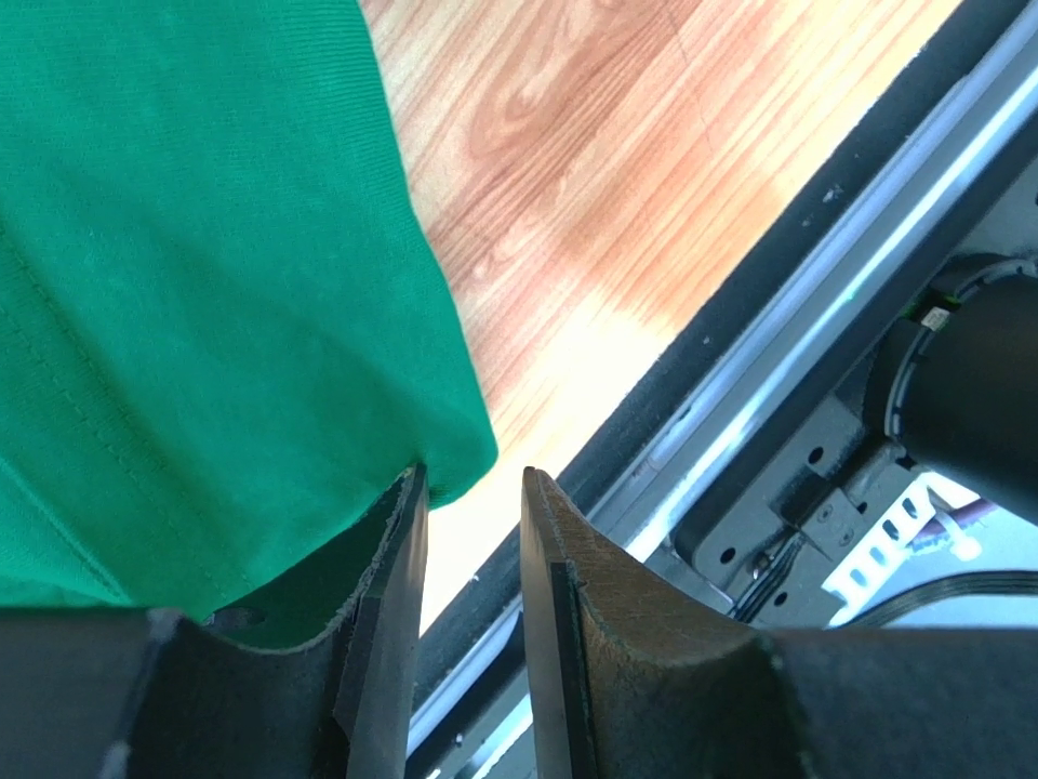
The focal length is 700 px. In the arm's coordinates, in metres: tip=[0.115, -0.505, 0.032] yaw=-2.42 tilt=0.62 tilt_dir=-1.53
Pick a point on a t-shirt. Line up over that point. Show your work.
T-shirt: pixel (69, 292)
Where the gripper would land: (448, 454)
Gap right in the image ≈ -0.069 m
Gap up in the image ≈ 0.046 m
Image right, in the arm's axes = (cos(yaw), sin(yaw)) = (cos(-2.42), sin(-2.42)) = (-0.751, -0.661)
Image up, in the arm's axes = (-sin(yaw), cos(yaw)) = (0.661, -0.751)
Move = gap right × image right + gap up × image up = -0.069 × (-0.751, -0.661) + 0.046 × (0.661, -0.751) = (0.082, 0.011) m
New position = tip + move = (0.115, -0.505) + (0.082, 0.011) = (0.197, -0.494) m
Length of the move = √(0.082² + 0.011²) = 0.083 m
Lined up to begin with (within 0.02 m)? 0.083 ≥ 0.02, so no
